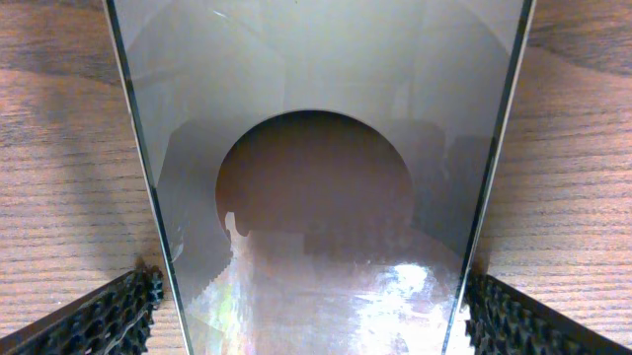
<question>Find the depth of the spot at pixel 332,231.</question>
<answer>80 mm, roughly.</answer>
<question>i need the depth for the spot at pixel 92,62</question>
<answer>I'd say 70 mm.</answer>
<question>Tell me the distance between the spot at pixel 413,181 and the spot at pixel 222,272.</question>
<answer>56 mm or so.</answer>
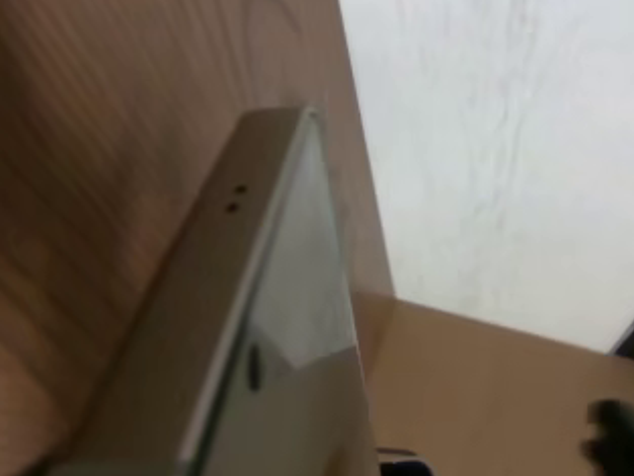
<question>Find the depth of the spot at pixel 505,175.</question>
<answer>645 mm, roughly.</answer>
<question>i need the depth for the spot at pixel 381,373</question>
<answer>I'd say 1048 mm.</answer>
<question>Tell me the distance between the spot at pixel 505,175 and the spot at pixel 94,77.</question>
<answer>457 mm or so.</answer>
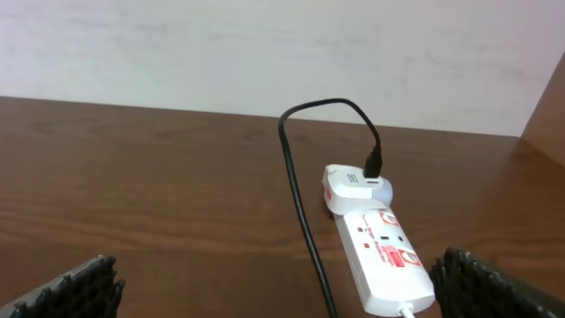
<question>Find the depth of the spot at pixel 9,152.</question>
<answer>415 mm, roughly.</answer>
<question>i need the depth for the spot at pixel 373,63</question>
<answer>I'd say 572 mm.</answer>
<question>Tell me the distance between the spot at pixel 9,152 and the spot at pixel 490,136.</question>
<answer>807 mm or so.</answer>
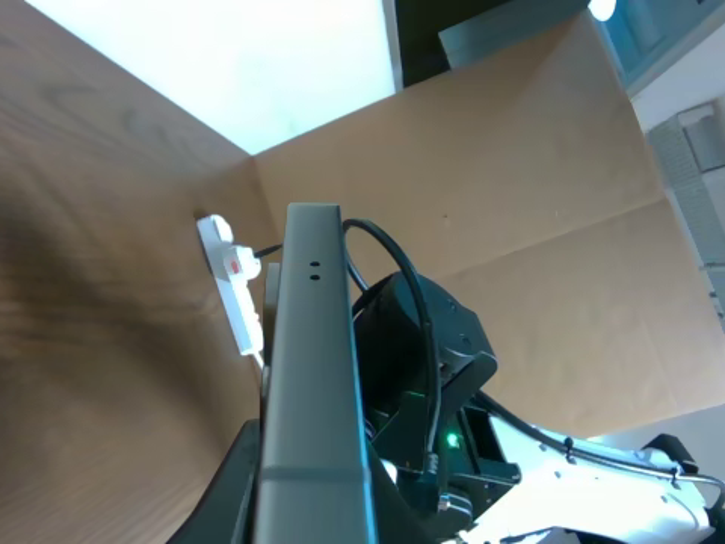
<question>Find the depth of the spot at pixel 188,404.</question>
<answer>506 mm, roughly.</answer>
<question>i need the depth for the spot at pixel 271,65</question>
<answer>I'd say 766 mm.</answer>
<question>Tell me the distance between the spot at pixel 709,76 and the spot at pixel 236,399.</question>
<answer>2794 mm or so.</answer>
